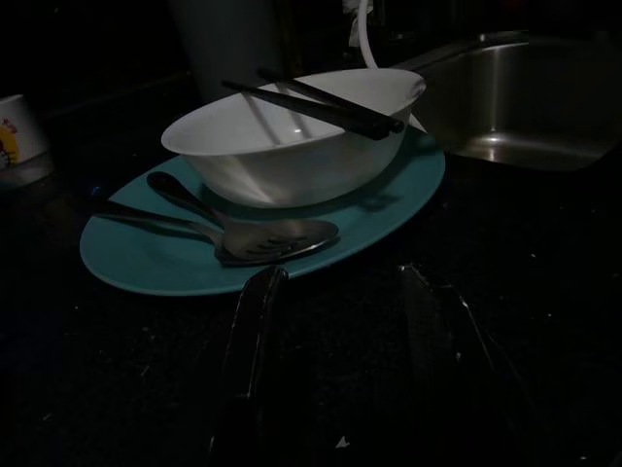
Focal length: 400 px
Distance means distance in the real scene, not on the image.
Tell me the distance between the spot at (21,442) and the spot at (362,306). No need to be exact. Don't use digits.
Thirteen centimetres
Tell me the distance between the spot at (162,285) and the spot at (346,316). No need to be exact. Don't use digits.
Eight centimetres
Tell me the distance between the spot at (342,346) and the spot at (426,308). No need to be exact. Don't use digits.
Six centimetres
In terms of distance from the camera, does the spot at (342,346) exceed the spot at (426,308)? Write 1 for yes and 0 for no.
1
